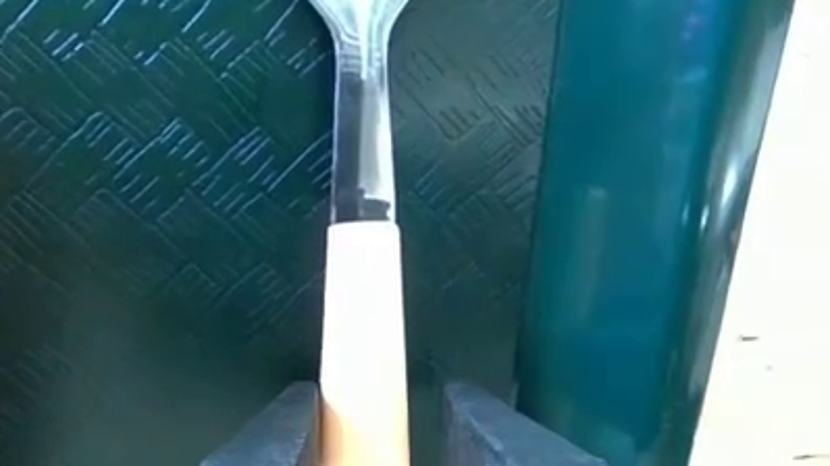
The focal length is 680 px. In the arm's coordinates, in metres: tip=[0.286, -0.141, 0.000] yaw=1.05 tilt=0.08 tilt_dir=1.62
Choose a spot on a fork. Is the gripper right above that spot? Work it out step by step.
Fork: at (365, 313)
Where the gripper would land: (387, 408)
Gap right in the image ≈ -0.004 m
Gap up in the image ≈ 0.017 m
Image right, in the arm's axes = (cos(yaw), sin(yaw)) = (cos(1.05), sin(1.05)) = (0.498, 0.867)
Image up, in the arm's axes = (-sin(yaw), cos(yaw)) = (-0.867, 0.498)
Move = gap right · image right + gap up · image up = -0.004 · (0.498, 0.867) + 0.017 · (-0.867, 0.498) = (-0.017, 0.005) m
Target = tip + move = (0.286, -0.141) + (-0.017, 0.005) = (0.269, -0.136) m
Length of the move = √((-0.017)² + 0.005²) = 0.018 m
Lined up (within 0.02 m)? 0.018 < 0.02, so yes
